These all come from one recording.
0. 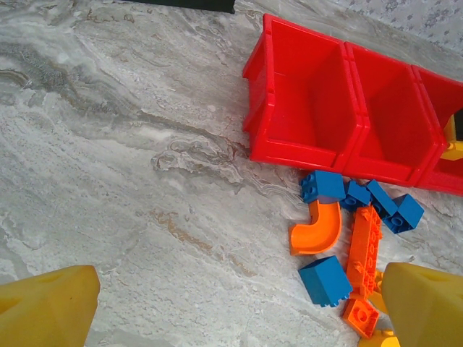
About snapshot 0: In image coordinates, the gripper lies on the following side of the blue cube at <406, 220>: left.
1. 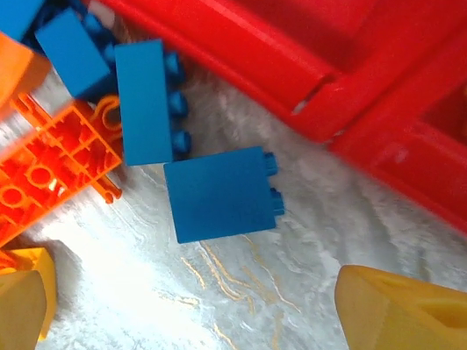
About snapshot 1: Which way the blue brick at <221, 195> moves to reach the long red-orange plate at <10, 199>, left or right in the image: left.
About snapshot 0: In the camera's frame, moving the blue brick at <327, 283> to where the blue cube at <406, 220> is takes 0.123 m right, 0.052 m up and 0.071 m forward.
